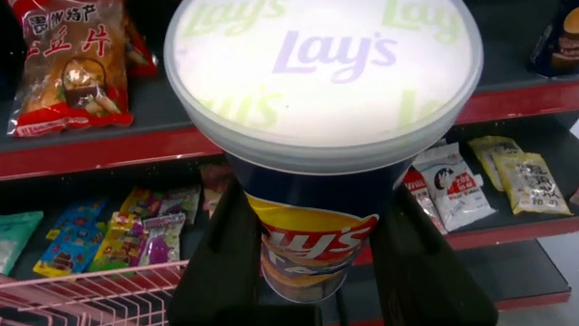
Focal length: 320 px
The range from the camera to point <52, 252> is 74.2 centimeters.
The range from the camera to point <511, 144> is 89.8 centimeters.
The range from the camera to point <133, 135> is 42.0 centimeters.
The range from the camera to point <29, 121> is 44.8 centimeters.
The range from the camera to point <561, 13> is 42.3 centimeters.
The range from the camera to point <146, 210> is 82.2 centimeters.
